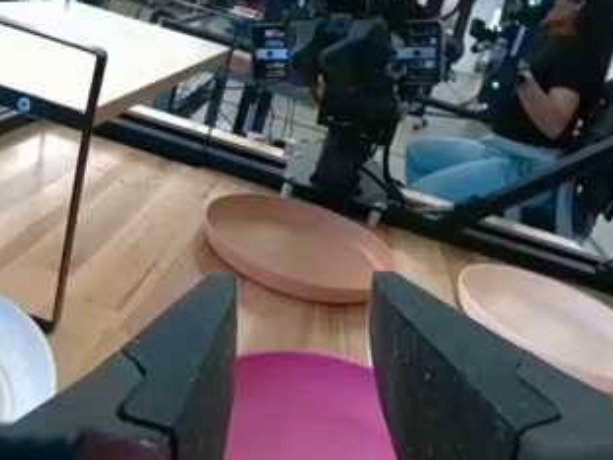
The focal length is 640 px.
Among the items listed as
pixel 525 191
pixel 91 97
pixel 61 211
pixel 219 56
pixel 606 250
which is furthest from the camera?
pixel 606 250

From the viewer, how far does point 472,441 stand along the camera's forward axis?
0.236ft

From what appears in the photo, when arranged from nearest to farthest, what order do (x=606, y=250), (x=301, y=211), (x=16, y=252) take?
(x=16, y=252)
(x=301, y=211)
(x=606, y=250)

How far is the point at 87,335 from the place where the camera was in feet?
1.312

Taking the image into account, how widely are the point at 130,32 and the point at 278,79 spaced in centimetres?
15.5

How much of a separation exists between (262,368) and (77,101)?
0.192m

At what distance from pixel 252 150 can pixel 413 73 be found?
0.972 feet

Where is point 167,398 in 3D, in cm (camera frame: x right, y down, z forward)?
(-1.4, 1.7, 6.4)

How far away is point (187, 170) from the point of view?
73.7 centimetres

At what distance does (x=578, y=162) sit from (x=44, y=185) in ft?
1.909

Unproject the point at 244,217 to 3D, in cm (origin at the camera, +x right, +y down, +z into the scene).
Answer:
(-6.6, -1.4, 65.8)

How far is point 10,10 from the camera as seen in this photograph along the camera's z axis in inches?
20.76

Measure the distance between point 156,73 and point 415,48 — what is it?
245 mm

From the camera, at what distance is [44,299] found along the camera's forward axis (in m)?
0.419

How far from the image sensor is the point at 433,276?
671 millimetres

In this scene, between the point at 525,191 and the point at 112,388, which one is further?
the point at 525,191

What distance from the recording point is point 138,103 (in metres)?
0.414

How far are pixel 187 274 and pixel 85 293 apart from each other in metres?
0.094

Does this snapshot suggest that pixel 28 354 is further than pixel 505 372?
Yes

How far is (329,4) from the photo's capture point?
0.596 m

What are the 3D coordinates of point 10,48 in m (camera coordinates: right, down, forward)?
(-0.201, -0.123, 0.408)

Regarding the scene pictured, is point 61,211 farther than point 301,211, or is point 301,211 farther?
point 301,211

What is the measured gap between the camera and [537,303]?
2.245ft
